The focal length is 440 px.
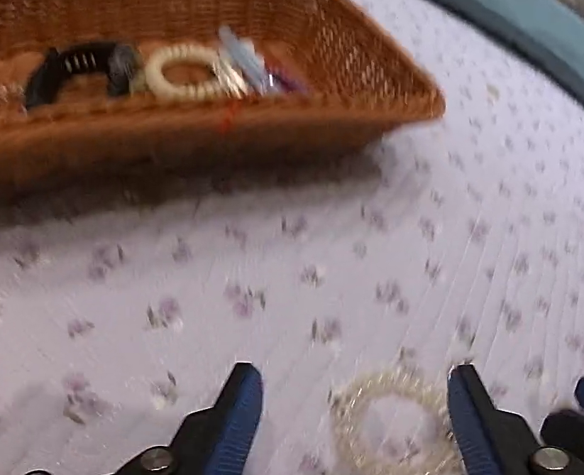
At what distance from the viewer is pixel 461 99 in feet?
1.433

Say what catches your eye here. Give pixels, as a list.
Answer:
- black band [67,69]
- cream ring bracelet [187,72]
- clear beaded bracelet [393,431]

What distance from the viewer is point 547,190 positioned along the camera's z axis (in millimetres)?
338

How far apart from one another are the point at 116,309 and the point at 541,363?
206 millimetres

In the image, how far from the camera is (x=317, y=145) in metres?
0.235

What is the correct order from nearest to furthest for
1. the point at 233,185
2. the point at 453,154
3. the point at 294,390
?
the point at 294,390 < the point at 233,185 < the point at 453,154

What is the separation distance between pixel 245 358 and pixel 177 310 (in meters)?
0.033

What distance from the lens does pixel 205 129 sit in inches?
6.66

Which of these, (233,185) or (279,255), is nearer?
(279,255)

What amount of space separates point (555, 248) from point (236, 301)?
23.4 centimetres

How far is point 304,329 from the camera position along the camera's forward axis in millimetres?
181

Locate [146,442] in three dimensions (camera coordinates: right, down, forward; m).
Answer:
(-0.051, 0.067, 0.130)

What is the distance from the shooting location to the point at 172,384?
0.487 ft

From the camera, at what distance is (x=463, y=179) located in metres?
0.296

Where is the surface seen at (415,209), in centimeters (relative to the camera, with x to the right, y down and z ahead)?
(7.4, -1.7, 25.6)

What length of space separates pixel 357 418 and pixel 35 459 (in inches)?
4.71

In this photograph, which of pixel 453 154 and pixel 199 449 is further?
pixel 453 154

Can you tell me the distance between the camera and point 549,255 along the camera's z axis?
267mm
